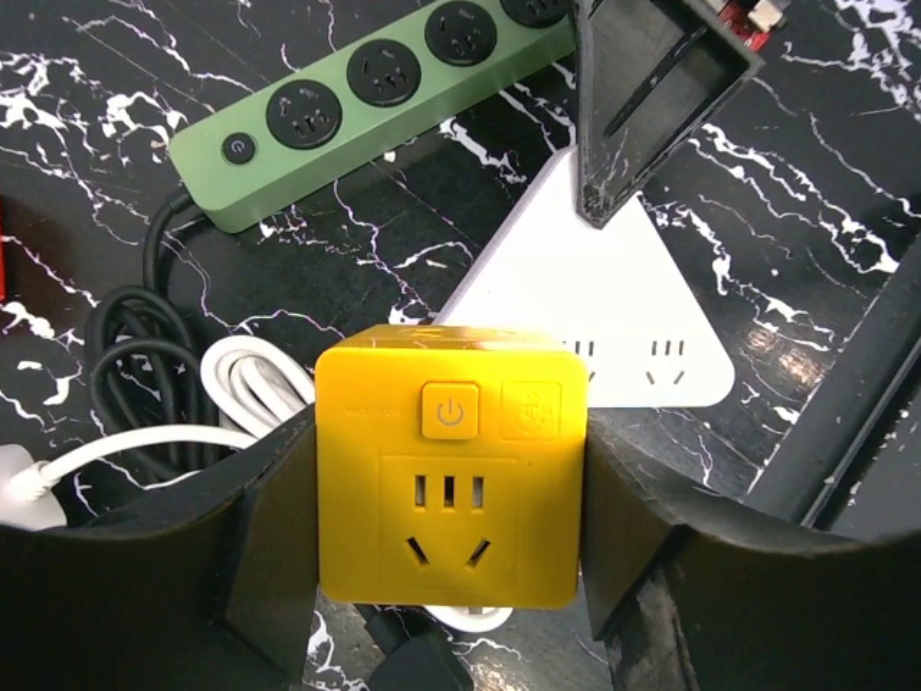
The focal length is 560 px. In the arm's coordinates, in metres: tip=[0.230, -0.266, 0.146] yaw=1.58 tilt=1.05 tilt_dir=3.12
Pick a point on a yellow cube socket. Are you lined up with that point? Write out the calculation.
Yellow cube socket: pixel (452, 425)
Spot straight below the gripper: (455, 423)
Error right in the image ≈ -0.002 m
Error up in the image ≈ -0.003 m
Image right, in the arm's axes = (cos(yaw), sin(yaw)) = (cos(1.58), sin(1.58)) = (-0.009, 1.000)
Image up, in the arm's axes = (-sin(yaw), cos(yaw)) = (-1.000, -0.009)
Move = error right * image right + error up * image up = -0.002 * (-0.009, 1.000) + (-0.003) * (-1.000, -0.009) = (0.003, -0.002) m
New position = tip + move = (0.230, -0.266) + (0.003, -0.002) = (0.233, -0.268) m
Distance to move = sqrt(0.003^2 + (-0.002)^2) = 0.004 m
Lined up (within 0.02 m)? 0.004 < 0.02, so yes
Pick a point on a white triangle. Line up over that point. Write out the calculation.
White triangle: pixel (606, 291)
Spot straight below the gripper: (455, 423)
Error right in the image ≈ 0.071 m
Error up in the image ≈ 0.064 m
Image right, in the arm's axes = (cos(yaw), sin(yaw)) = (cos(1.58), sin(1.58)) = (-0.009, 1.000)
Image up, in the arm's axes = (-sin(yaw), cos(yaw)) = (-1.000, -0.009)
Move = error right * image right + error up * image up = 0.071 * (-0.009, 1.000) + 0.064 * (-1.000, -0.009) = (-0.065, 0.070) m
New position = tip + move = (0.230, -0.266) + (-0.065, 0.070) = (0.165, -0.196) m
Distance to move = sqrt((-0.065)^2 + 0.070^2) = 0.096 m
Already lined up (within 0.02 m)? 0.096 >= 0.02, so no
